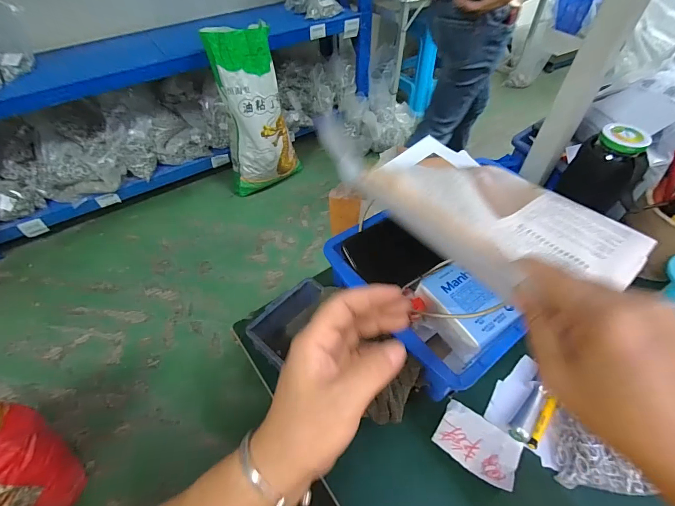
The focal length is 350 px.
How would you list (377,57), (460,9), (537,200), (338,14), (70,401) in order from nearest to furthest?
(537,200) < (460,9) < (70,401) < (338,14) < (377,57)

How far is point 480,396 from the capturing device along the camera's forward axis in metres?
0.372

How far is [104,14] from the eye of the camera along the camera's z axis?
4.438 feet

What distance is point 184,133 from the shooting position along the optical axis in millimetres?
1611

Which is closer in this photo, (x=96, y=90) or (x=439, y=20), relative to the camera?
(x=439, y=20)

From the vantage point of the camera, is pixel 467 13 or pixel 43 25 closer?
pixel 467 13

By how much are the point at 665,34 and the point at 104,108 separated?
1762mm

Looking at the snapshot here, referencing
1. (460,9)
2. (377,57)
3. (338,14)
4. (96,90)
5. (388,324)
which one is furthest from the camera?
(377,57)

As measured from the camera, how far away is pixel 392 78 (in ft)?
5.883

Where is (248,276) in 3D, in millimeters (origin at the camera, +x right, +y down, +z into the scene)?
(-360, 96, 1397)

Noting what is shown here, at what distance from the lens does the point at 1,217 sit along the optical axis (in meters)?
1.357

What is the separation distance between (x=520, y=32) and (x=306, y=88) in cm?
158.5

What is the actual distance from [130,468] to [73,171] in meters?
1.131

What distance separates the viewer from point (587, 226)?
1.194 feet

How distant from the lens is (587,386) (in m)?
0.172

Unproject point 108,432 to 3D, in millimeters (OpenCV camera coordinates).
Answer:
(-709, 556, 1072)

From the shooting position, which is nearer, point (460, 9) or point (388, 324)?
point (388, 324)

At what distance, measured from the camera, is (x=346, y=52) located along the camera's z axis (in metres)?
1.936

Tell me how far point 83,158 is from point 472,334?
65.63 inches

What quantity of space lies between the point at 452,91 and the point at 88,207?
1533 millimetres

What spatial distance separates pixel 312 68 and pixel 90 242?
1345 millimetres

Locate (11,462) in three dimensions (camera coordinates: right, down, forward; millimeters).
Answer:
(-791, 509, 840)

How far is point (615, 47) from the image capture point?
1.159ft
